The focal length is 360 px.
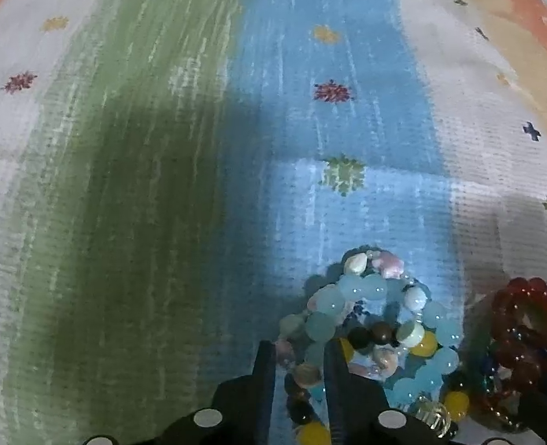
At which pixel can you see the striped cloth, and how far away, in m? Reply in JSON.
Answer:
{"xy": [178, 116], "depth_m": 0.166}

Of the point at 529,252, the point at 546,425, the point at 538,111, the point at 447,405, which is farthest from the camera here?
the point at 538,111

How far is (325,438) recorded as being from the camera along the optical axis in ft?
0.391

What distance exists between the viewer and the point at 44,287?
124 millimetres

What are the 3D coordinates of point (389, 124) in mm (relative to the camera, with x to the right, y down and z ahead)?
(61, -54, 181)

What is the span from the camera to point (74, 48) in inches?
6.93

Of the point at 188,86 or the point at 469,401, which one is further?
the point at 188,86

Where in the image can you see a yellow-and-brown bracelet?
(317, 437)

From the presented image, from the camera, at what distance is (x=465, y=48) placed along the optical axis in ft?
0.746

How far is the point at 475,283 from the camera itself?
15.2cm

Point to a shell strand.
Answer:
[374,264]

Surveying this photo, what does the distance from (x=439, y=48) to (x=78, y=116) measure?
23.8 centimetres

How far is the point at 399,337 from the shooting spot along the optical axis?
0.135m

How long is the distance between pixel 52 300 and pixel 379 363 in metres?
0.139

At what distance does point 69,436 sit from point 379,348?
133mm

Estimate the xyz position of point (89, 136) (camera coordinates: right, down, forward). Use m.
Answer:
(-0.090, -0.044, 0.155)

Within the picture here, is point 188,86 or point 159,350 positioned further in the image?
point 188,86

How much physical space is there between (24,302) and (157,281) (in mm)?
61

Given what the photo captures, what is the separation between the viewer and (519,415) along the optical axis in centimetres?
10.5

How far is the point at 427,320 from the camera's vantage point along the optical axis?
0.140m
